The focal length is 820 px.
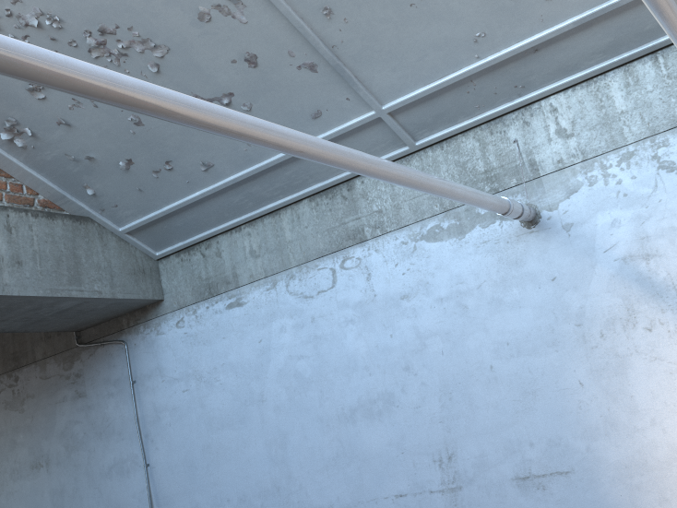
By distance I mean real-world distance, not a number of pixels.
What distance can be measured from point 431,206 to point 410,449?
1.62 metres

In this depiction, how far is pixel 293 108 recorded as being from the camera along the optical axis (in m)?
5.33

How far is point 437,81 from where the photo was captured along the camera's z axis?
509 centimetres

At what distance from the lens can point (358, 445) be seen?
573 cm

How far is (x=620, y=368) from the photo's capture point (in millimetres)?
4855

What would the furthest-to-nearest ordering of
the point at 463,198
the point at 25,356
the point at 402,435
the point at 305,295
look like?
the point at 25,356 → the point at 305,295 → the point at 402,435 → the point at 463,198

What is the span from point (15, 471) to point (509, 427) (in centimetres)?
495

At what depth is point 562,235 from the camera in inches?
200

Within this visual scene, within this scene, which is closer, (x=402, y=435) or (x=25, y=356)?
(x=402, y=435)

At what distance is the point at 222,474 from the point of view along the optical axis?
6.35 m

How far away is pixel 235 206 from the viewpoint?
20.5ft

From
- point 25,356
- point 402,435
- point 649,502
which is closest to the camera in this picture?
point 649,502

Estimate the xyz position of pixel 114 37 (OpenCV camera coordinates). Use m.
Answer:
(-1.36, -1.32, 4.86)

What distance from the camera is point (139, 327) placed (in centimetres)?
694

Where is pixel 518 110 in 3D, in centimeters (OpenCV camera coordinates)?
(115, -92, 527)

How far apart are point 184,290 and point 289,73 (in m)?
2.36

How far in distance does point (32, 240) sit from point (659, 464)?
4.35 meters

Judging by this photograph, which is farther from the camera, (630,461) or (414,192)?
(414,192)

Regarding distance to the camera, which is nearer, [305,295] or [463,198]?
[463,198]

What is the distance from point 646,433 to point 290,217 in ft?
9.30

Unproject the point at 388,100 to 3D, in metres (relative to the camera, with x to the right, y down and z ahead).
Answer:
(0.32, -0.99, 5.25)

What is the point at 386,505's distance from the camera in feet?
18.3

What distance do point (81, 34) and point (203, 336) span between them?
2674 millimetres
